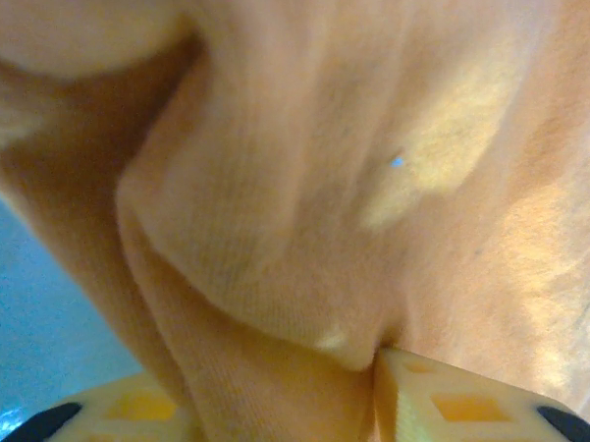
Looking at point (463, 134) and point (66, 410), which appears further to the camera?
point (463, 134)

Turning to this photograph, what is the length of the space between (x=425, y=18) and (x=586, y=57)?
5.5 centimetres

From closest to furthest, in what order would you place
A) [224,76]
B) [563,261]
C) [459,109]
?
[224,76]
[459,109]
[563,261]

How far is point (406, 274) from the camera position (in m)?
0.091

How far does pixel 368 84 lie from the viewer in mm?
74

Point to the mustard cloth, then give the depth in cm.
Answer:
(283, 233), 7.2 cm

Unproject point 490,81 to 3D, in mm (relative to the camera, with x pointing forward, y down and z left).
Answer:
(86, -32, -44)

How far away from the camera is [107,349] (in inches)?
3.04

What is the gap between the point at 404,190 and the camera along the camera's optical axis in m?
0.085

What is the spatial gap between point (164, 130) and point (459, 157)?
0.212 feet

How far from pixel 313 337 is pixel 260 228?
0.026m

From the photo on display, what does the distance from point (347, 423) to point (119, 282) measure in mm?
57

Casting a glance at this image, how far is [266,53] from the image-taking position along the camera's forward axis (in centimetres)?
6.2

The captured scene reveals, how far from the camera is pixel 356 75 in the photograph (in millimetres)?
72

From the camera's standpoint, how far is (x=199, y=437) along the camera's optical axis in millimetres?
64

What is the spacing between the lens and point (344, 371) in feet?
0.271

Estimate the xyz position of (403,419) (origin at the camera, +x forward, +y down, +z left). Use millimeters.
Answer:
(69, 36, -20)

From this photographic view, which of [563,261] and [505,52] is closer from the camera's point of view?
[505,52]
